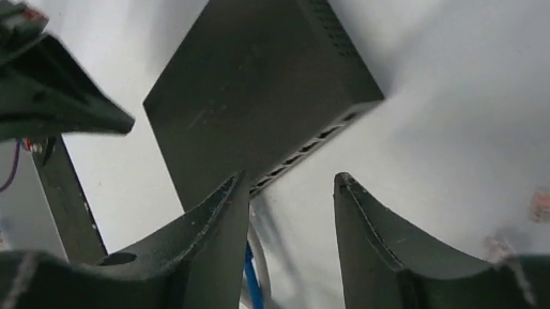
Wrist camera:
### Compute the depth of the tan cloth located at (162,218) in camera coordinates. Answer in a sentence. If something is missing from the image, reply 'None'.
None

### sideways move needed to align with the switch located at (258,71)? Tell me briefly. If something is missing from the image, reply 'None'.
1.8cm to the left, more or less.

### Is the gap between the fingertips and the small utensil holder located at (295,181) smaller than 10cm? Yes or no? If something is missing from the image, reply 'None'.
None

